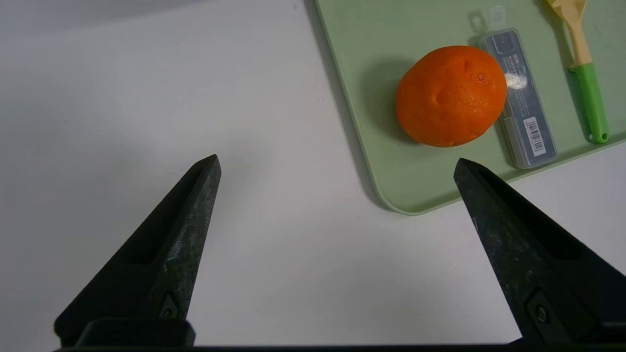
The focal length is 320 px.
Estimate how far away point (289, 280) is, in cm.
25.7
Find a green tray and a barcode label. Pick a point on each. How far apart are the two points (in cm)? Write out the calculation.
Green tray: pixel (383, 32), depth ≈ 27.7 cm
Barcode label: pixel (531, 126), depth ≈ 27.6 cm
Difference in the image plane ≈ 15.4 cm
Depth difference = 27.7 − 27.6 = 0.1 cm
Distance = √(difference in the image plane² + depth difference²) = √(15.4² + 0.1²) = 15.4 cm
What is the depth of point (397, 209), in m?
0.26
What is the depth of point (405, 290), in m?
0.27
